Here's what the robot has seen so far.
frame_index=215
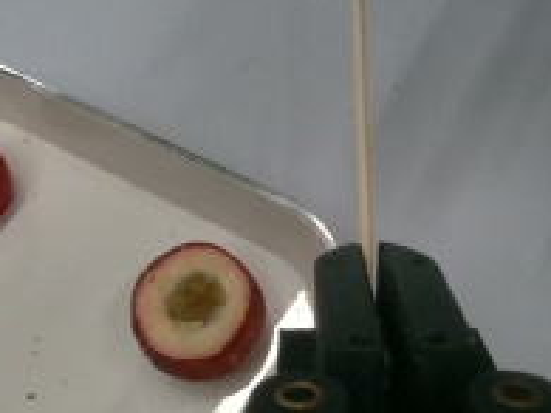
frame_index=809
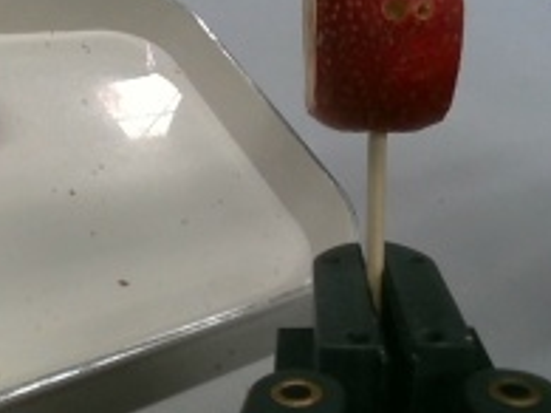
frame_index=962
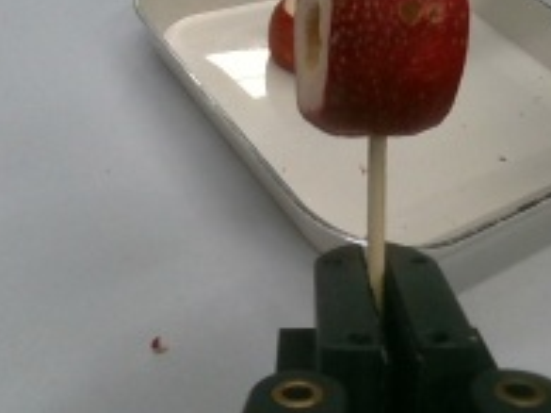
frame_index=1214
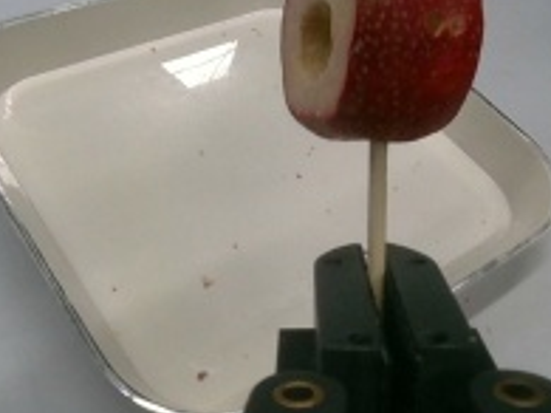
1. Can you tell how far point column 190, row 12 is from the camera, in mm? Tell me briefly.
Around 236 mm.
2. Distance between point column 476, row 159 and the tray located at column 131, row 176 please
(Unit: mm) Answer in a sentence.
It comes to 116 mm.
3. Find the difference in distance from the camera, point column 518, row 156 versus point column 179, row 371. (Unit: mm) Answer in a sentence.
Depth difference is 50 mm.
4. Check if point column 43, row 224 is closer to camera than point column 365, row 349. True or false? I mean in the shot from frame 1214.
false
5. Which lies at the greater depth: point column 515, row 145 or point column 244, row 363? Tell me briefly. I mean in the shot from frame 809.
Point column 515, row 145, by depth.
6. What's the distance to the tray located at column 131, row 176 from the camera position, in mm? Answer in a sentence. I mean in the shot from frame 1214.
It's about 191 mm away.
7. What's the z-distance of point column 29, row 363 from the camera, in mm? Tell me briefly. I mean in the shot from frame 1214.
About 152 mm from the camera.
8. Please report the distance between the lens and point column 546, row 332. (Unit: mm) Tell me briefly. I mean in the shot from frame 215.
About 144 mm.
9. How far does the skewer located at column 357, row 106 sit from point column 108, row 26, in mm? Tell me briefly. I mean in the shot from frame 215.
roughly 88 mm
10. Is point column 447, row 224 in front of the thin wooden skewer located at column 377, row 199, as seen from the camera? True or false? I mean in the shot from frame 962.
false
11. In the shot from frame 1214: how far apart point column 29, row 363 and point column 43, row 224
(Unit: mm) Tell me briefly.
roughly 41 mm
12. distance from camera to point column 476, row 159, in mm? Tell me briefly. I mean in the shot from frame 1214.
About 214 mm.
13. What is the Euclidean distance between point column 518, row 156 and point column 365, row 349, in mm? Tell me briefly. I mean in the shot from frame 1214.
Somewhere around 150 mm.
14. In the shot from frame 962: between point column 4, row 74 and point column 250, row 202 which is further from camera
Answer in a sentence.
Point column 4, row 74 lies farther out.
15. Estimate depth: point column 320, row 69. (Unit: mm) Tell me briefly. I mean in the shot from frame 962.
Somewhere near 87 mm.
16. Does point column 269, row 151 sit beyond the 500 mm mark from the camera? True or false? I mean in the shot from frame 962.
false
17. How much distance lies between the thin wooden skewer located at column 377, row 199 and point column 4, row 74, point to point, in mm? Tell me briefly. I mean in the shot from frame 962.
About 161 mm apart.
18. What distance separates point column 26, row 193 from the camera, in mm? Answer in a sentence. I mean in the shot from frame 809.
I'd say 174 mm.
